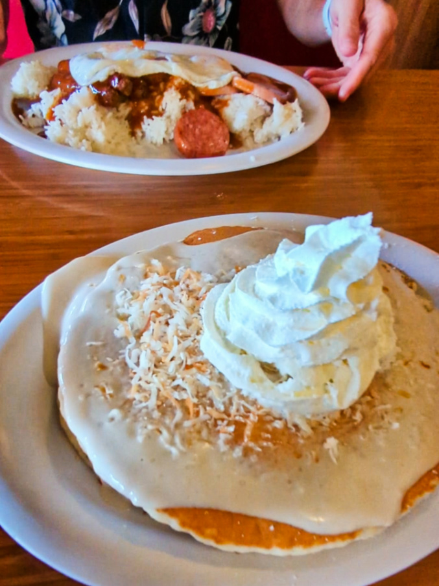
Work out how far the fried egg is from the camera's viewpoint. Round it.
58 centimetres
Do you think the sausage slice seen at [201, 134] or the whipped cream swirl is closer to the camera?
The whipped cream swirl
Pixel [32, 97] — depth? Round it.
58 centimetres
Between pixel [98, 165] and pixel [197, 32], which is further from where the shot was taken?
Pixel [197, 32]
